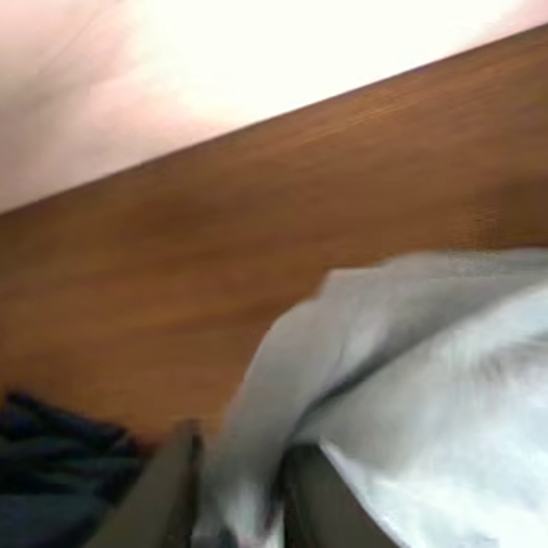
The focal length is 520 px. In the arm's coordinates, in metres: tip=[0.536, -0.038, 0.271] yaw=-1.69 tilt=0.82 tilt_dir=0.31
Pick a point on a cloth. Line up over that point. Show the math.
Cloth: pixel (63, 462)
Going straight down, the gripper lands at: (414, 415)
Error right in the image ≈ -0.263 m
Error up in the image ≈ -0.039 m
Image right, in the arm's axes = (cos(yaw), sin(yaw)) = (cos(-1.69), sin(-1.69)) = (-0.119, -0.993)
Image up, in the arm's axes = (-sin(yaw), cos(yaw)) = (0.993, -0.119)
Move = error right * image right + error up * image up = -0.263 * (-0.119, -0.993) + (-0.039) * (0.993, -0.119) = (-0.007, 0.266) m
New position = tip + move = (0.536, -0.038) + (-0.007, 0.266) = (0.529, 0.228) m
Length of the move = sqrt((-0.007)^2 + 0.266^2) = 0.266 m
Lined up to begin with (within 0.02 m)? 0.266 >= 0.02, so no
